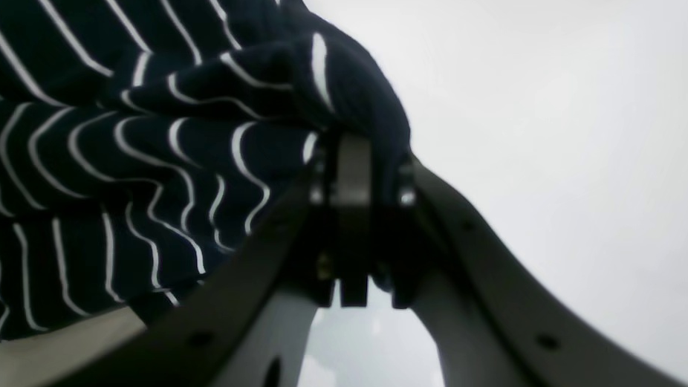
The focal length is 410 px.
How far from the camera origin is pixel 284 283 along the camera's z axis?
0.074m

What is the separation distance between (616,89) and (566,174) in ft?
0.218

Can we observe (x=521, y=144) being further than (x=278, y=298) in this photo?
Yes

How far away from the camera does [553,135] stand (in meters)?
0.267

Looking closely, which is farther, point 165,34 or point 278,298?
point 165,34

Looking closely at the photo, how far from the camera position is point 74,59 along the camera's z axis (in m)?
0.225

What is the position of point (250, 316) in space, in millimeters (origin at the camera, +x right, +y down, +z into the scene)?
(-14, 18, 62)

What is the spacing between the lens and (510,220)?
0.894 ft

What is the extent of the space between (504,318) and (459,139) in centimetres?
22.4

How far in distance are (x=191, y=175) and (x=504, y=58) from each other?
208 millimetres

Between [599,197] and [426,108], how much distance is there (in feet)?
0.445

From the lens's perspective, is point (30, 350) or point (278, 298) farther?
point (30, 350)

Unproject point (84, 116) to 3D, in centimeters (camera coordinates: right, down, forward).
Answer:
(-13.5, -4.0, 22.3)

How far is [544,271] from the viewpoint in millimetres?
276

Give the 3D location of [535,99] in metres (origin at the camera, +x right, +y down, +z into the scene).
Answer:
(0.129, -0.063, 0.265)

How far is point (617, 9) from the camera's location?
0.849 feet

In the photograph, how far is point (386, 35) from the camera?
26.4cm

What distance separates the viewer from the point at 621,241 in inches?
10.71

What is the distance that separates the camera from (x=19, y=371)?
0.956 ft

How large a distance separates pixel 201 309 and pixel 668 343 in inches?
13.70

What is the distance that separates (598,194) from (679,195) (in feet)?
0.195
